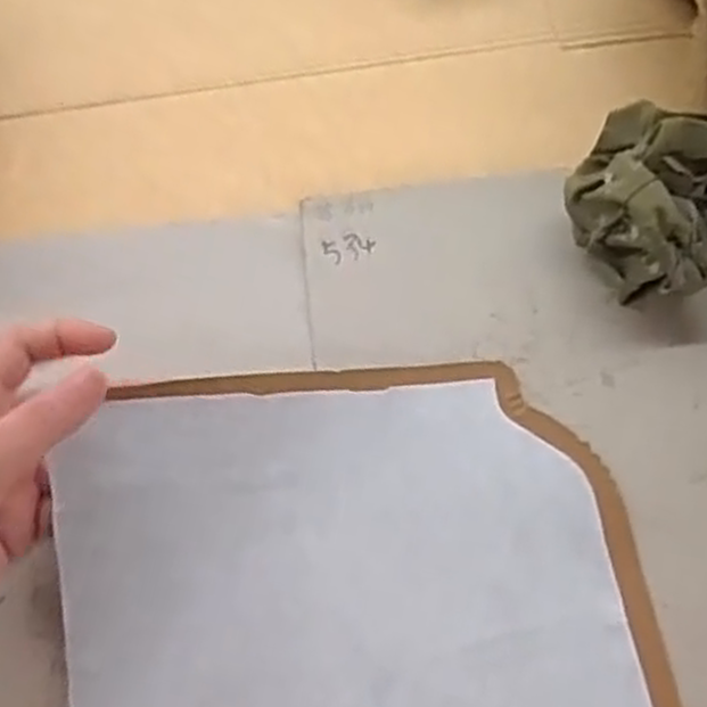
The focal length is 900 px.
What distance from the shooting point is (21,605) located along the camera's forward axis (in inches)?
15.28

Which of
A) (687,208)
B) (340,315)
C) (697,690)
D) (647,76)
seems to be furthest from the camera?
(647,76)

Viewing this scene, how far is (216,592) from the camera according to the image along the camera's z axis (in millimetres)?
373

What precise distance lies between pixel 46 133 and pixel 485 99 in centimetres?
24.1

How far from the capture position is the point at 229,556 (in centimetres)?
37.9

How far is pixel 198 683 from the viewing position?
35.9 cm

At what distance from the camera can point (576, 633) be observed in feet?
1.184

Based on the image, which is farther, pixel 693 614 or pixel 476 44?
pixel 476 44

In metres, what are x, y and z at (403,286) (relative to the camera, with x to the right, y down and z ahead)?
(0.025, -0.033, 0.444)

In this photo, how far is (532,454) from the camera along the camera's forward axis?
0.395 m

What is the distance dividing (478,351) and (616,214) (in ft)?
0.289

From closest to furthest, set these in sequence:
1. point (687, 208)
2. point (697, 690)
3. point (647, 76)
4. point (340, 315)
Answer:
point (697, 690)
point (687, 208)
point (340, 315)
point (647, 76)

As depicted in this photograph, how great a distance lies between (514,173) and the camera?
1.531 ft

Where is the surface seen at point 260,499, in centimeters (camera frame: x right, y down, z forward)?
(-4.0, 6.3, 38.9)

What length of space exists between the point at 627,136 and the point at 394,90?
0.139 m

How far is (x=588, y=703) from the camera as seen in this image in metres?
0.349

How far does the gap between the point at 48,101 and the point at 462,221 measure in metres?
0.247

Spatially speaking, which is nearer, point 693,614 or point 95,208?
point 693,614

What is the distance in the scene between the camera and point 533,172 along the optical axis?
46.5 centimetres

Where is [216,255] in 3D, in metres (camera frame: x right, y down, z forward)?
(-0.069, -0.049, 0.454)

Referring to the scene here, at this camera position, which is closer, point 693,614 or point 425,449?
point 693,614

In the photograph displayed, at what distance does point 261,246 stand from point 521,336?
0.455ft

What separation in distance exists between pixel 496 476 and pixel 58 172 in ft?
0.917
